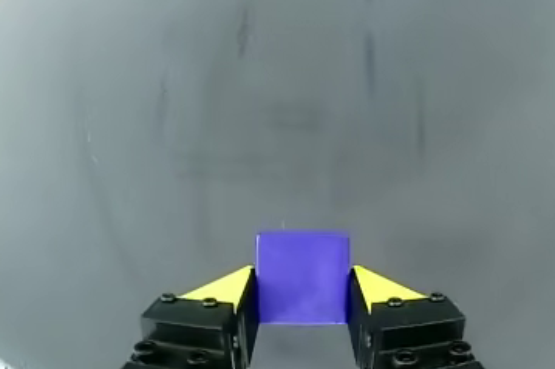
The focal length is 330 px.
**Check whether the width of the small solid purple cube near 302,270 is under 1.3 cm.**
no

